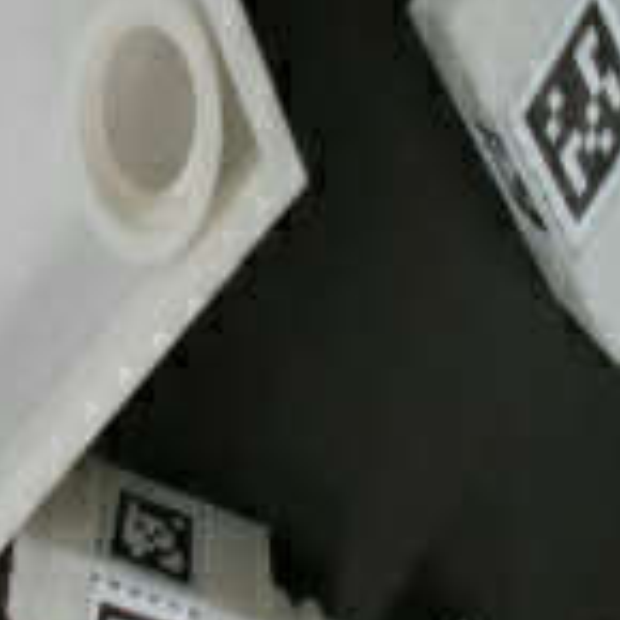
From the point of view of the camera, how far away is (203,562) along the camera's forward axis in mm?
173

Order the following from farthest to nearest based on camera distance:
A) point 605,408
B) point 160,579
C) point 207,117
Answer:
point 605,408
point 160,579
point 207,117

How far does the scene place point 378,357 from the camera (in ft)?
0.62

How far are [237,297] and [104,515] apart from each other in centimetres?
4.7

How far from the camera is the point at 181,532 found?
178 millimetres

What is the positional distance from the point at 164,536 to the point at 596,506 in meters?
0.13

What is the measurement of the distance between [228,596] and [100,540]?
3.3cm

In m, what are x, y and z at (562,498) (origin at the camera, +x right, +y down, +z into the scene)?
(0.074, 0.031, 0.204)

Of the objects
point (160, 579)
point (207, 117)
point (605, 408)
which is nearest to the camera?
point (207, 117)

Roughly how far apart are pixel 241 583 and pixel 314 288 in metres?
0.05

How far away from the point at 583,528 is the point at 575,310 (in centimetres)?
5.0

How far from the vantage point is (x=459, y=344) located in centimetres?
19.1

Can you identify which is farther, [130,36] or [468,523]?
[468,523]

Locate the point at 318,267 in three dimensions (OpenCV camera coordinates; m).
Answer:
(0.002, -0.006, 0.181)

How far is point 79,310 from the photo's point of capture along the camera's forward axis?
171 mm

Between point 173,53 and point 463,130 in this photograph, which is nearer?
point 173,53

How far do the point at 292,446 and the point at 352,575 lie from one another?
0.03m

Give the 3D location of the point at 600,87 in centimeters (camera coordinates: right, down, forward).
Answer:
(6.3, -2.7, 15.1)

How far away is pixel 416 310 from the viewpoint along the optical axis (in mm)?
187

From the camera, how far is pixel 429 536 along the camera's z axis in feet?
0.66

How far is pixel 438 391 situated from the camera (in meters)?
0.19

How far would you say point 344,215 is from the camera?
180 mm

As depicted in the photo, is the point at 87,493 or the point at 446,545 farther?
the point at 446,545
